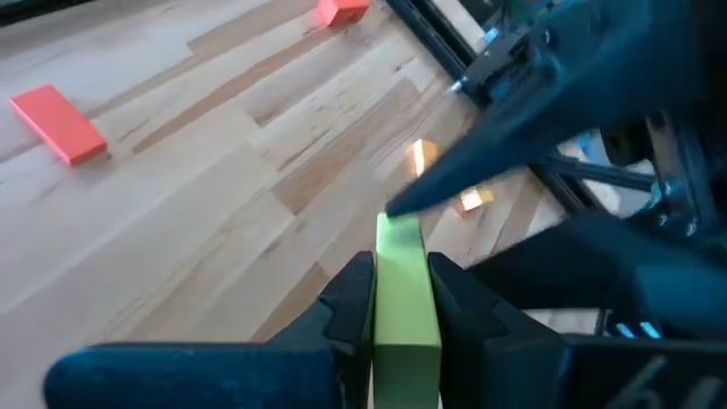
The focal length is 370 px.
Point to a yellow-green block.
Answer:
(404, 298)

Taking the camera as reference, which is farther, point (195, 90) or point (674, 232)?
point (195, 90)

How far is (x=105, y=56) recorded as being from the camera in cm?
33.0

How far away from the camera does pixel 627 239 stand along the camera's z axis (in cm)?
11.4

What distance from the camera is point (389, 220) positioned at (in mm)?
120

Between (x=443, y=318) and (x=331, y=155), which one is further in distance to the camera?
(x=331, y=155)

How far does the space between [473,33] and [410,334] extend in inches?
28.39

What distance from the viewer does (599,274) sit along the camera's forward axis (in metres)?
0.103

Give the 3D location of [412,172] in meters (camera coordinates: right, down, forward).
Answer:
(0.061, -0.046, 0.480)

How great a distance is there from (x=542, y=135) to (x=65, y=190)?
13.18 inches

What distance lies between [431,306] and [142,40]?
40.5 cm

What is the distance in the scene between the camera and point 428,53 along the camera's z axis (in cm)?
58.6

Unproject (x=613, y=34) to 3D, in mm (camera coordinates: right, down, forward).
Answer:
(57, -40, 84)

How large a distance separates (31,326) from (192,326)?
10.0cm

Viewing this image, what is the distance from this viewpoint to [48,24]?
31.4 centimetres

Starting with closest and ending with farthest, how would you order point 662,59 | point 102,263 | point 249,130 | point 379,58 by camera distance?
point 662,59, point 102,263, point 249,130, point 379,58

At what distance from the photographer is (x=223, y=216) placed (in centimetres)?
33.7

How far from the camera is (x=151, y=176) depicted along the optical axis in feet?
1.038
